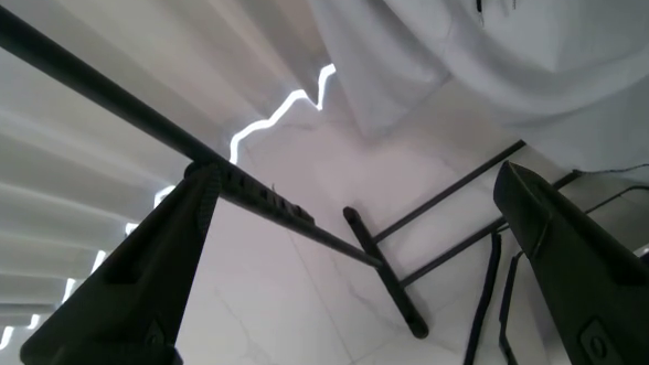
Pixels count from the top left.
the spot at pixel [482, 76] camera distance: 47.4 cm
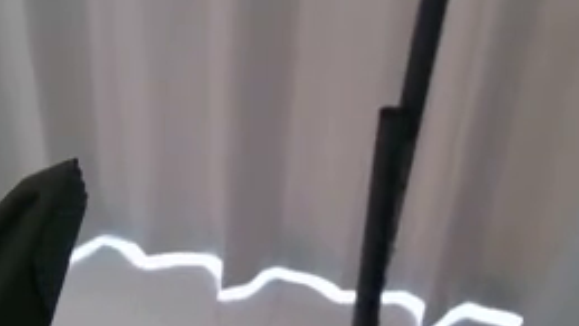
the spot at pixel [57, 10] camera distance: 136.7 cm
